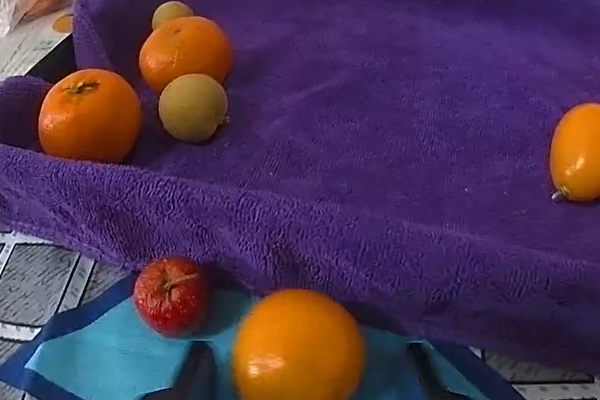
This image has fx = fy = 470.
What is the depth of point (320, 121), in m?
0.182
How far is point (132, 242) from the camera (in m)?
0.135
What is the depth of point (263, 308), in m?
0.109
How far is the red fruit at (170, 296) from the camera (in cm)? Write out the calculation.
True size ~ 2.2 cm
Edges: (159, 332), (184, 257)
Size in the image = sqrt((184 - 159)**2 + (332 - 257)**2) = 79 px
Distance = focal length * true size / size in the image = 470 * 2.2 / 79 = 13.1 cm
